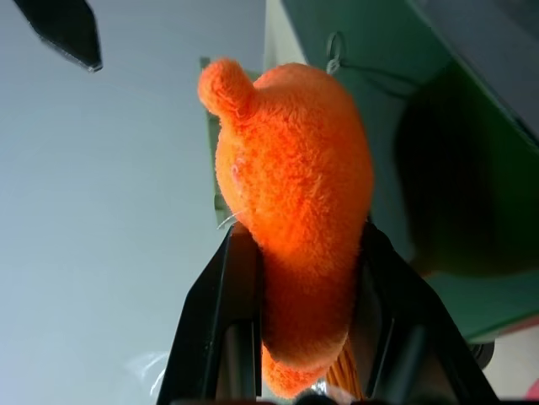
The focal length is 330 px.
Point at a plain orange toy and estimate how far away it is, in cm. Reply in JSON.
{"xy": [292, 159], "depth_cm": 6.8}
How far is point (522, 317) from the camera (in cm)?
8.4
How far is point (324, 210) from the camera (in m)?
0.069
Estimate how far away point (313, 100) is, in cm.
7.1
